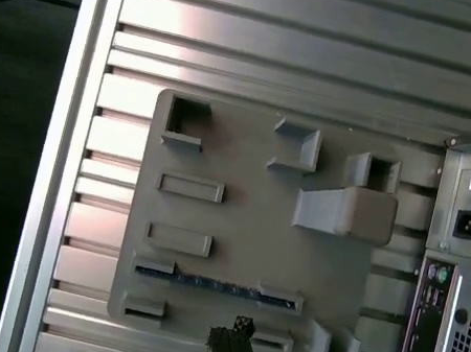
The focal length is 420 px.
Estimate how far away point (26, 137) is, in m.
1.20
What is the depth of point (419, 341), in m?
0.34
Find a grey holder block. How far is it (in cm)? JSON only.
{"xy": [357, 213], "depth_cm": 22.8}
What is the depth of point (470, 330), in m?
0.29
